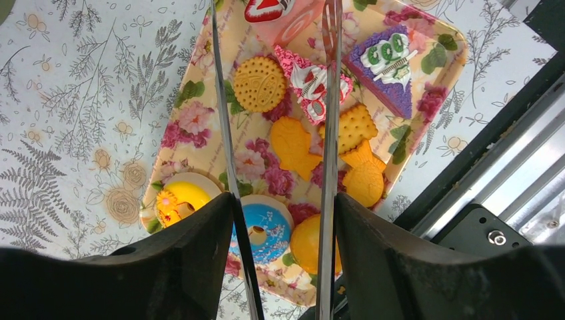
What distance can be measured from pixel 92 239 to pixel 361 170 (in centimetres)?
31.5

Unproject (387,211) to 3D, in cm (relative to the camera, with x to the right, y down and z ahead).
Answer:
(10.1, 4.8, 28.4)

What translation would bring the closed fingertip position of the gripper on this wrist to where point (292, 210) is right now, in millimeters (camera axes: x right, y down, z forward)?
(8, 29, 141)

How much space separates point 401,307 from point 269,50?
0.778ft

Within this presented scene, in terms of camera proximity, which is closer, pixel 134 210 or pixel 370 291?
pixel 370 291

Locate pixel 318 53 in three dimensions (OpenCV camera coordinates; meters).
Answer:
(0.030, -0.097, 0.253)

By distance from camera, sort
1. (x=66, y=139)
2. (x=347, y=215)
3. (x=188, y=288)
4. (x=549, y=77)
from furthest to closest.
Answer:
(x=66, y=139), (x=549, y=77), (x=347, y=215), (x=188, y=288)

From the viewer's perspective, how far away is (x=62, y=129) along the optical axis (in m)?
0.30

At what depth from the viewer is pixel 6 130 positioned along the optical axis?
31.3cm

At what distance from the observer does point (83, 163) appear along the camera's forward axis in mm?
312

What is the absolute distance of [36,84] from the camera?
0.972 ft

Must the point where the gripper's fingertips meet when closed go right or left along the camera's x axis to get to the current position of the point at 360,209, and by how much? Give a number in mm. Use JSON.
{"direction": "right", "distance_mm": 31}

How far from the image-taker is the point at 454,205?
0.904 feet

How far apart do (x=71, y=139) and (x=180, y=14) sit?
7.07 inches

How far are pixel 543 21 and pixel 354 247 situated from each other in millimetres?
281

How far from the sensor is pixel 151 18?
0.875ft

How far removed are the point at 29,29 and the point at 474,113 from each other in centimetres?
43.1

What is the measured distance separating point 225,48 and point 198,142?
93 mm

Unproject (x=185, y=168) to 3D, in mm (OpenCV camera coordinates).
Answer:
(-102, 5, 294)

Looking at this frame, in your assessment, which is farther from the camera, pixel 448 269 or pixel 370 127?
pixel 370 127

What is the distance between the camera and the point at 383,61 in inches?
8.47

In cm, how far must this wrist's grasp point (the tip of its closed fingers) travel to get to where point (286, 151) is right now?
11.3

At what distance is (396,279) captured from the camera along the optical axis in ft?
0.21

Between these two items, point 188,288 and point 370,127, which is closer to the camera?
point 188,288

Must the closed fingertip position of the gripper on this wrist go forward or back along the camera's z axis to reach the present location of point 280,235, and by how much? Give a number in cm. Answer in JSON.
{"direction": "forward", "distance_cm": 11.4}

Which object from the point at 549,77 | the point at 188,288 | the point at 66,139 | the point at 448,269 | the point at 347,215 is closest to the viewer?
the point at 448,269

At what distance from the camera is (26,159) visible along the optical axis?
0.32 metres
